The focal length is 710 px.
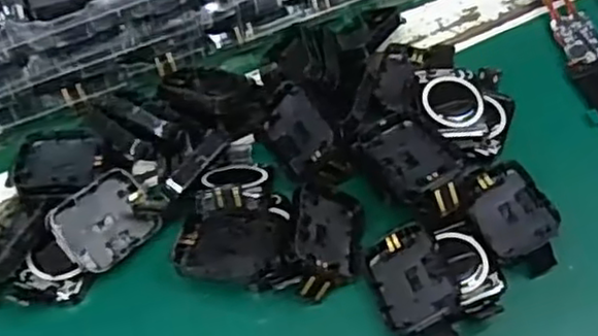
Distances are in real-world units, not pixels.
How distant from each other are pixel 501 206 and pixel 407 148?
49 mm

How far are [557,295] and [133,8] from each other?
0.231m

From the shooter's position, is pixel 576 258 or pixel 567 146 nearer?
pixel 576 258

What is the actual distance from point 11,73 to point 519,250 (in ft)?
0.777

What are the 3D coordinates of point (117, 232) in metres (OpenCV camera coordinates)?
(-0.077, 0.027, 0.306)

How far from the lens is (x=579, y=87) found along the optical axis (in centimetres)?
35.7

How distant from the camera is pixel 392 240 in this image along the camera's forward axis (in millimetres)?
296

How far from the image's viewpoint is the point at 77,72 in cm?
34.4

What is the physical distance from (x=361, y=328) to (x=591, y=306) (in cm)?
9.7

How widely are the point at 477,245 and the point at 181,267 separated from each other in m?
0.123

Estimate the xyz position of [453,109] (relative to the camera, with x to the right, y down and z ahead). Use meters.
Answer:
(0.071, -0.027, 0.327)

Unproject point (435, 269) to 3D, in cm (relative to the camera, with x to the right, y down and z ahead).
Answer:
(5.5, 4.1, 28.5)

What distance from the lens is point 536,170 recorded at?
1.077 ft

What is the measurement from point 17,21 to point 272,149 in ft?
0.416

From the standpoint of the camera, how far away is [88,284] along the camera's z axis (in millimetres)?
301

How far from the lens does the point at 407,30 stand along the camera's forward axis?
38.6cm

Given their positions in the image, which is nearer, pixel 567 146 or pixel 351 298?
pixel 351 298

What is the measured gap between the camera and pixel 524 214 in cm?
30.4

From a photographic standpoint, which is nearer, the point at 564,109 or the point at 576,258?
the point at 576,258

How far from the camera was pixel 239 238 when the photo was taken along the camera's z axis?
29.9 cm

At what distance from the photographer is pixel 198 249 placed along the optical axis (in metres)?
0.299
